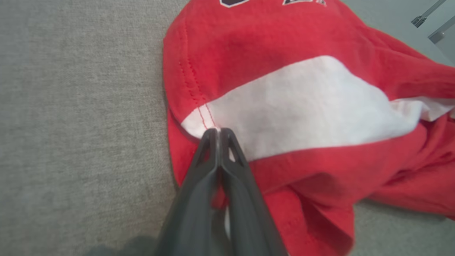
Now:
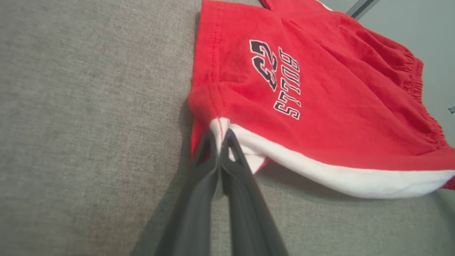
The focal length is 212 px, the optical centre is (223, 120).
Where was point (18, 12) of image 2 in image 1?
out of view
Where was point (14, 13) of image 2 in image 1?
out of view
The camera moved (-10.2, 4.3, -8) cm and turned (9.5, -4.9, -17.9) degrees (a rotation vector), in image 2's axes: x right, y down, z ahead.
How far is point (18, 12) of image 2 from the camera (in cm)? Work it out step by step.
Match in image 1: out of view, so can't triangulate
Depth ≈ 10.5 cm
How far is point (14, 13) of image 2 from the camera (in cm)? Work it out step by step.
Match in image 1: out of view, so can't triangulate
Depth ≈ 10.4 cm
